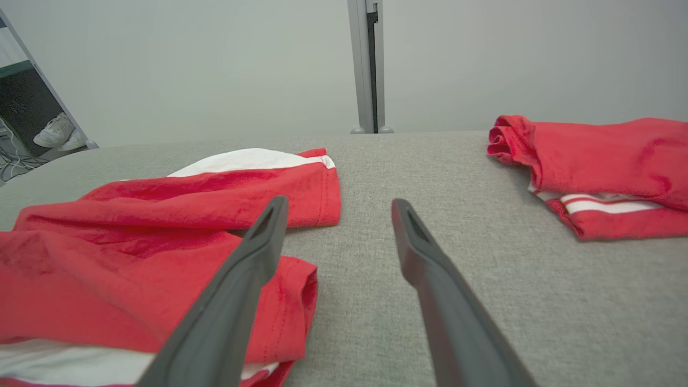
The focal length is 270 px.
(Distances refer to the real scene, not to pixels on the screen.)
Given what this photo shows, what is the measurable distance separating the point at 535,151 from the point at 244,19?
622mm

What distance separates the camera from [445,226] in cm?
20.4

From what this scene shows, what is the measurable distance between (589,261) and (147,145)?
0.601 meters

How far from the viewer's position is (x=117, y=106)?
0.795 m

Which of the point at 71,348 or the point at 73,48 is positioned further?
the point at 73,48

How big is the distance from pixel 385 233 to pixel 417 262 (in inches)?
4.88

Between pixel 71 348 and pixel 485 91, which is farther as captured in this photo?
pixel 485 91

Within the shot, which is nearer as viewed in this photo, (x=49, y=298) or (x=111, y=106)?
(x=49, y=298)

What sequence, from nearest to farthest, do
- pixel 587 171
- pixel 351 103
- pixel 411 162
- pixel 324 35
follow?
pixel 587 171
pixel 411 162
pixel 324 35
pixel 351 103

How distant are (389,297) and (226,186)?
17.2cm

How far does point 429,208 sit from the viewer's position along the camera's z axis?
0.221 meters

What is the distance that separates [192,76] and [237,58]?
14.9 cm

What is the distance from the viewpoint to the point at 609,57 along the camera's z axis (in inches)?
18.93

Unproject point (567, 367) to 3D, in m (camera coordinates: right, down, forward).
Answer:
(0.111, 0.088, 0.122)

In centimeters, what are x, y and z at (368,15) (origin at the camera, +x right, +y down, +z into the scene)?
(5.4, -35.3, 53.2)

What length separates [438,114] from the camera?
620 millimetres

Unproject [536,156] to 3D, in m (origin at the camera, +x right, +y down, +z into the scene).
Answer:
(0.163, -0.028, 0.218)

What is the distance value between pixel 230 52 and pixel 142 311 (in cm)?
64.5

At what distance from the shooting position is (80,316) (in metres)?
0.148

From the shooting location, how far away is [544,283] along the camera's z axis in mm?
158

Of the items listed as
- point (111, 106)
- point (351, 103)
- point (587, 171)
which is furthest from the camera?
point (111, 106)

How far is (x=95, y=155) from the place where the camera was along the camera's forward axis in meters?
0.455

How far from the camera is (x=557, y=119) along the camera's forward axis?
0.569 m
